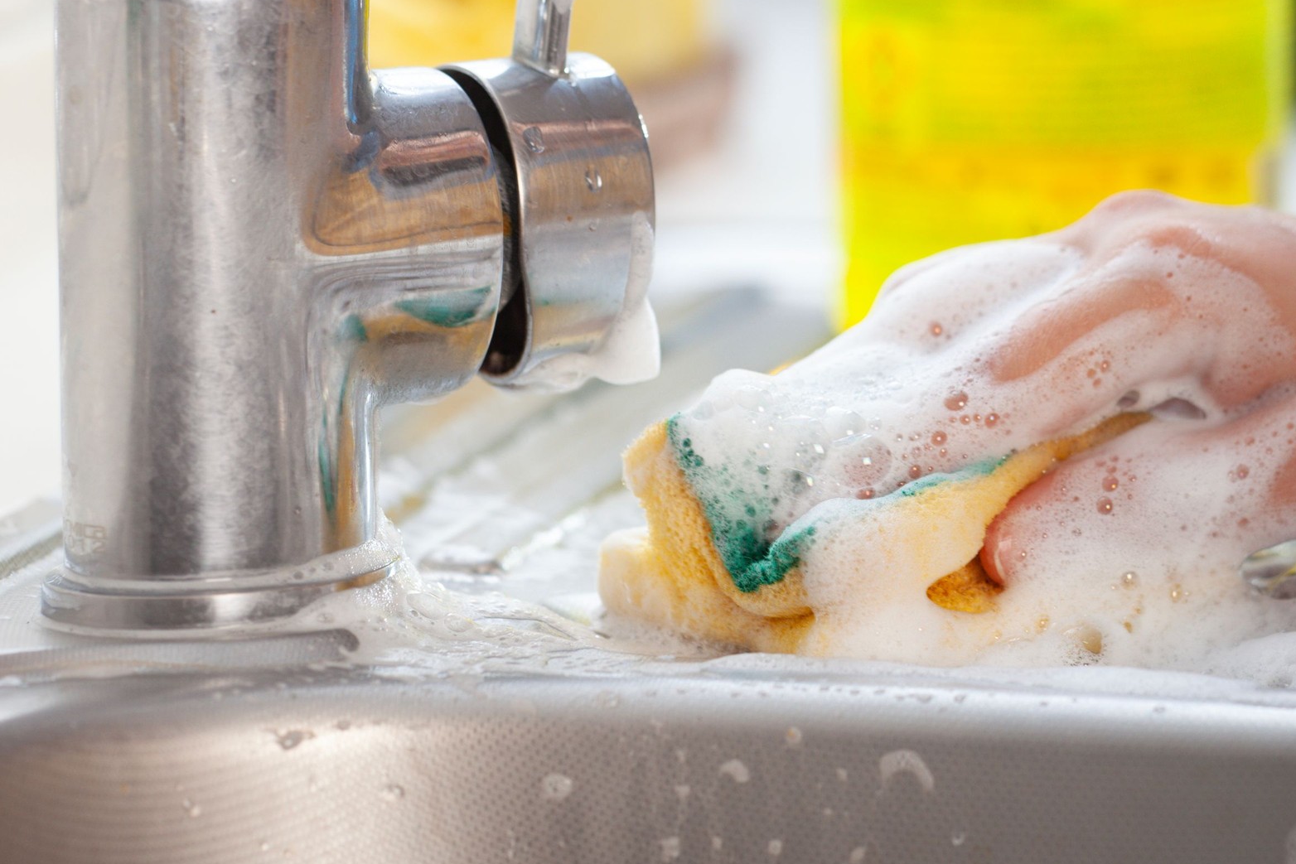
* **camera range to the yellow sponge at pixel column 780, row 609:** 73 cm
